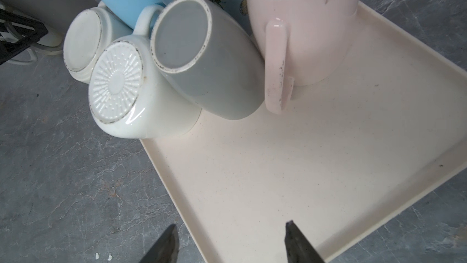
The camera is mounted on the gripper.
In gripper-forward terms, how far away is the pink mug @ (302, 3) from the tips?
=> about 5.5 cm
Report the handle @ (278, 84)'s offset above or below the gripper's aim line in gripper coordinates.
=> up 5.4 cm
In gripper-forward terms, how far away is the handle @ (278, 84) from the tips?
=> about 7.8 cm
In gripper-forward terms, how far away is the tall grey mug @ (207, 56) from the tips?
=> about 6.4 cm
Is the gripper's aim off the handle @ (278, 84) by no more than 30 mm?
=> no
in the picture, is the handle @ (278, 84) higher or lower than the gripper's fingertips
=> higher
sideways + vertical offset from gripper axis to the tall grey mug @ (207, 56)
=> left 1.5 cm, up 7.4 cm
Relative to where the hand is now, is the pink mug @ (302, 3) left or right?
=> right
